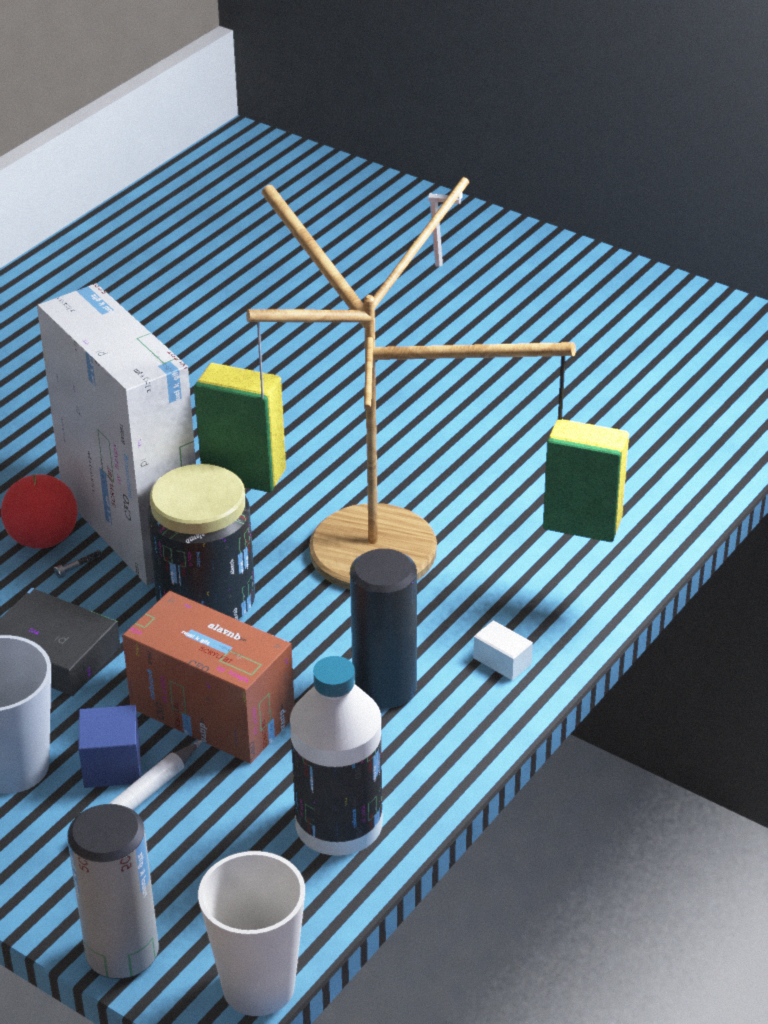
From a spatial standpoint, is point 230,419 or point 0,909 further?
point 230,419

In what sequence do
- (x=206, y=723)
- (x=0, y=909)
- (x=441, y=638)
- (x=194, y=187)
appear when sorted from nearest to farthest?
(x=0, y=909) < (x=206, y=723) < (x=441, y=638) < (x=194, y=187)

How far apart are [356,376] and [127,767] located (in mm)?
578

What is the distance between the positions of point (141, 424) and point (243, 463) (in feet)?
0.322

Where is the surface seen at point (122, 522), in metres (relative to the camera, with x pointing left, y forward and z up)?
(0.228, 1.837, -0.009)

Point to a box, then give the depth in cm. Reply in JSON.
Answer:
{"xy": [209, 676], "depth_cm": 164.2}

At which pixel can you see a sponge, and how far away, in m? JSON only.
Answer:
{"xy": [241, 424], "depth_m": 1.760}

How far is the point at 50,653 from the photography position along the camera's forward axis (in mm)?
1735

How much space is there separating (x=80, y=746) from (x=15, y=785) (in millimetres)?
65

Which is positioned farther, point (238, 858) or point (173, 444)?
point (173, 444)

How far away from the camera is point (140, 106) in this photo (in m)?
2.345

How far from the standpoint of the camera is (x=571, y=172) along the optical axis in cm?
225.0

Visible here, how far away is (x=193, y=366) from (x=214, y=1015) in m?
0.797

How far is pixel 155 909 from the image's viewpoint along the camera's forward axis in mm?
1564

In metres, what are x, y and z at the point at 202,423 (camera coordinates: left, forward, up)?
(0.153, 1.774, 0.075)

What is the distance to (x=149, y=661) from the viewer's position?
1.675 m

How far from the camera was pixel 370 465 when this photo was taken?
1810mm

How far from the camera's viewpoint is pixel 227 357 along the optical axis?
6.941ft

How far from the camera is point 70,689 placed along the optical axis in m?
1.735
